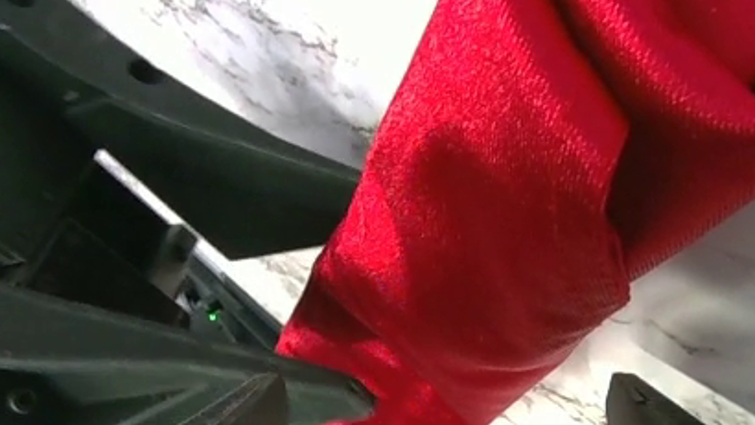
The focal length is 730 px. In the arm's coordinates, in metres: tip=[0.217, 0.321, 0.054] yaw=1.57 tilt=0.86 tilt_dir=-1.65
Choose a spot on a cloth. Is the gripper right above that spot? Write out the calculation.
Cloth: pixel (643, 46)
Where the gripper would land: (468, 373)
Gap right in the picture ≈ 0.031 m
Gap up in the picture ≈ 0.085 m
Picture right, in the arm's axes = (cos(yaw), sin(yaw)) = (cos(1.57), sin(1.57)) = (0.001, 1.000)
Picture up, in the arm's axes = (-sin(yaw), cos(yaw)) = (-1.000, 0.001)
Move = gap right × picture right + gap up × picture up = 0.031 × (0.001, 1.000) + 0.085 × (-1.000, 0.001) = (-0.085, 0.031) m
Goal = tip + move = (0.217, 0.321) + (-0.085, 0.031) = (0.132, 0.352) m
Length of the move = √((-0.085)² + 0.031²) = 0.090 m
Lined up (within 0.02 m)? 0.090 ≥ 0.02, so no
